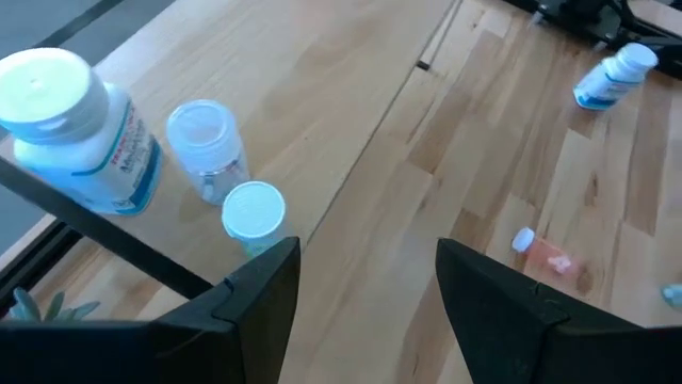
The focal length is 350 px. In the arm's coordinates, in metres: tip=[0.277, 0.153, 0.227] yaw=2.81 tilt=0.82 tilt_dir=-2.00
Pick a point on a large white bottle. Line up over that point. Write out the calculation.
Large white bottle: pixel (75, 133)
Going straight down, the gripper lands at: (328, 331)
Gap right in the image ~ -0.120 m
Gap up in the image ~ 0.054 m
Image right, in the arm's axes = (cos(yaw), sin(yaw)) = (cos(2.81), sin(2.81)) = (-0.946, 0.326)
Image up, in the arm's axes = (-sin(yaw), cos(yaw)) = (-0.326, -0.946)
Move = gap right * image right + gap up * image up = -0.120 * (-0.946, 0.326) + 0.054 * (-0.326, -0.946) = (0.096, -0.090) m
Goal = tip + move = (0.277, 0.153) + (0.096, -0.090) = (0.373, 0.063) m
Distance to move = sqrt(0.096**2 + (-0.090)**2) = 0.132 m
Lined up before the move (within 0.02 m)? 0.132 >= 0.02, so no
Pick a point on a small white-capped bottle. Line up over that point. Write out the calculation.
Small white-capped bottle: pixel (253, 211)
Going straight down, the gripper lands at: (328, 331)
Gap right in the image ~ -0.045 m
Gap up in the image ~ 0.028 m
Image right, in the arm's axes = (cos(yaw), sin(yaw)) = (cos(2.81), sin(2.81)) = (-0.946, 0.326)
Image up, in the arm's axes = (-sin(yaw), cos(yaw)) = (-0.326, -0.946)
Move = gap right * image right + gap up * image up = -0.045 * (-0.946, 0.326) + 0.028 * (-0.326, -0.946) = (0.033, -0.041) m
Goal = tip + move = (0.277, 0.153) + (0.033, -0.041) = (0.310, 0.112) m
Distance to move = sqrt(0.033**2 + (-0.041)**2) = 0.053 m
Lined up before the move (within 0.02 m)? 0.053 >= 0.02, so no
